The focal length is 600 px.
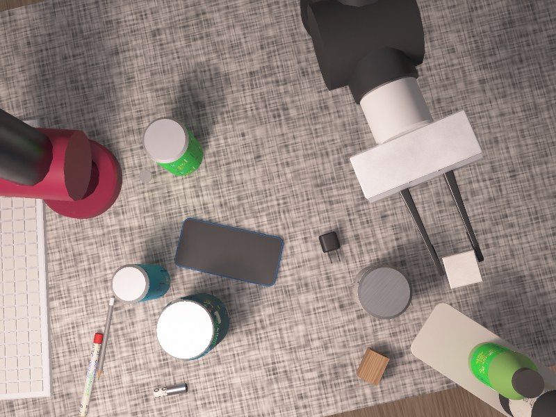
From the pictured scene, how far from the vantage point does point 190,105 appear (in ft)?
3.176

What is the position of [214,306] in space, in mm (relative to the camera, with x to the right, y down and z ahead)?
(-88, 137, 840)

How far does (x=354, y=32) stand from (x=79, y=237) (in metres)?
0.550

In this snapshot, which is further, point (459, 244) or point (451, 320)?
point (459, 244)

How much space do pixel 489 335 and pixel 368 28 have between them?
428mm

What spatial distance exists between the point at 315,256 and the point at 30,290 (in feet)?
1.457

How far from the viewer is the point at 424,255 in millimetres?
926

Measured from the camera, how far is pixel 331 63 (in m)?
0.670

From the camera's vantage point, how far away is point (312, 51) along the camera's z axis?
967mm

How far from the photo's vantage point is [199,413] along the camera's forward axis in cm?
92.0

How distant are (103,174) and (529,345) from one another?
0.694m

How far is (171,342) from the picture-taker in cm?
79.5

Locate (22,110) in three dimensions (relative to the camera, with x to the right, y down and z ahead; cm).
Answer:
(-41.5, -16.0, 98.1)

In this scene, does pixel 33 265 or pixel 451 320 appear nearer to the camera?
pixel 451 320

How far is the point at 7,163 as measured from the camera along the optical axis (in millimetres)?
670

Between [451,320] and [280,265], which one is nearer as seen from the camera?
[451,320]

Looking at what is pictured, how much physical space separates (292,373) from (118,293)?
0.963ft

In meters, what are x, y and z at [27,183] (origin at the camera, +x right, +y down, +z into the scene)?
(-0.313, -0.031, 0.755)

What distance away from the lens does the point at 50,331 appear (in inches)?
37.05

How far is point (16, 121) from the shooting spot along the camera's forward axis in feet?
2.219

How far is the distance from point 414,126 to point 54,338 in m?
0.642
